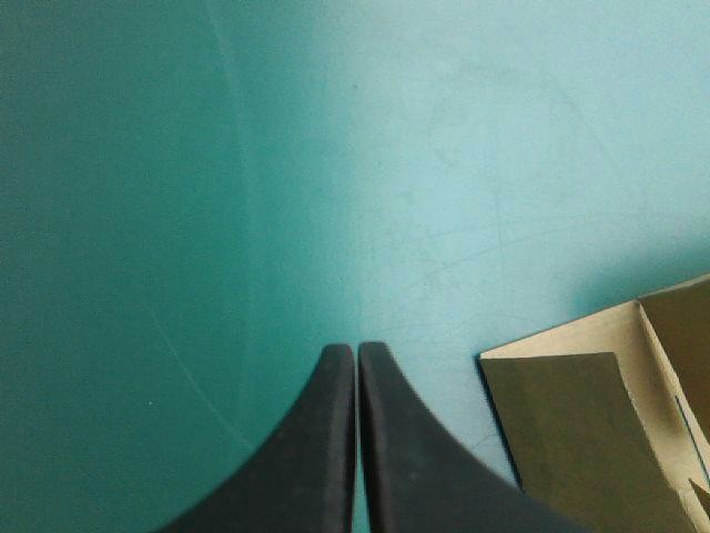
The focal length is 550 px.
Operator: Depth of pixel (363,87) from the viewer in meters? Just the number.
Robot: 0.357
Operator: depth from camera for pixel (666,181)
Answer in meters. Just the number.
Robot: 0.349
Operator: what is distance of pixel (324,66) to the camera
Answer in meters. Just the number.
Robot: 0.360
